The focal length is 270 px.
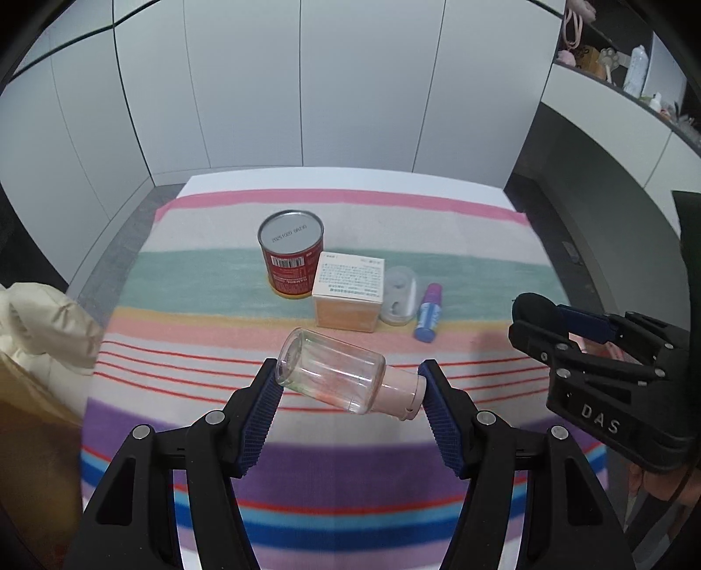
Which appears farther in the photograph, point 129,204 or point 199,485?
point 129,204

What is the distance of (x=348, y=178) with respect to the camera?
36.8 cm

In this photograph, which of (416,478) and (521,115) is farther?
(521,115)

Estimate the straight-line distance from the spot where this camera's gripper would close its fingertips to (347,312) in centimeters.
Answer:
7.7

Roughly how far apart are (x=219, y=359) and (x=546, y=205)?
1.79 m

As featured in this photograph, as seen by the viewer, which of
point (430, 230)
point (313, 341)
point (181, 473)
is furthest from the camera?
point (430, 230)

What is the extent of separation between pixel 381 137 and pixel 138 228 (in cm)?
115.9

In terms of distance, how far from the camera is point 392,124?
34.25 inches

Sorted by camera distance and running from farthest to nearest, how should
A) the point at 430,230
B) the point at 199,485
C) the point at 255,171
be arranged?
the point at 255,171, the point at 430,230, the point at 199,485

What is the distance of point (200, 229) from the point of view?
29.5 centimetres

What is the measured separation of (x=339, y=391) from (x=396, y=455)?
0.12m

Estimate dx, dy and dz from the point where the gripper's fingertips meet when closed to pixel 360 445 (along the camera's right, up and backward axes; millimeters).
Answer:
(9, -76, -49)

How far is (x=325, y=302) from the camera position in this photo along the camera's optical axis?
19.6 centimetres

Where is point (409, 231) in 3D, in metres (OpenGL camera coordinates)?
(0.072, 0.077, -0.309)

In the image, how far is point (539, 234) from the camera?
3.539ft

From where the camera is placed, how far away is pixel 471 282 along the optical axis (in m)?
0.27

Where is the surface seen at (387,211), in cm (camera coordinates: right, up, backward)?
(4.9, 10.9, -32.8)

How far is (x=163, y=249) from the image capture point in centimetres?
27.4

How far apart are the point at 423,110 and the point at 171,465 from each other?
1.10 metres

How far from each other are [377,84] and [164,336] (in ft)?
3.25

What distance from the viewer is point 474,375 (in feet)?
0.70

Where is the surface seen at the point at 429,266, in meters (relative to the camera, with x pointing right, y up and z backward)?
(0.087, 0.033, -0.281)

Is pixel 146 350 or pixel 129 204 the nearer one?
pixel 146 350

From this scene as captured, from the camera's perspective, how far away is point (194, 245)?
280 millimetres

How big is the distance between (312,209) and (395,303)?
0.17 m

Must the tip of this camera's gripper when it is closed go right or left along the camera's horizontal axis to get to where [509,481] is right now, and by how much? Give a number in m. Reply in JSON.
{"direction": "right", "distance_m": 0.039}

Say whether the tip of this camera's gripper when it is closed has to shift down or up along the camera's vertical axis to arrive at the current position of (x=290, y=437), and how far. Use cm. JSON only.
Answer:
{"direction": "down", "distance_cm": 7.1}
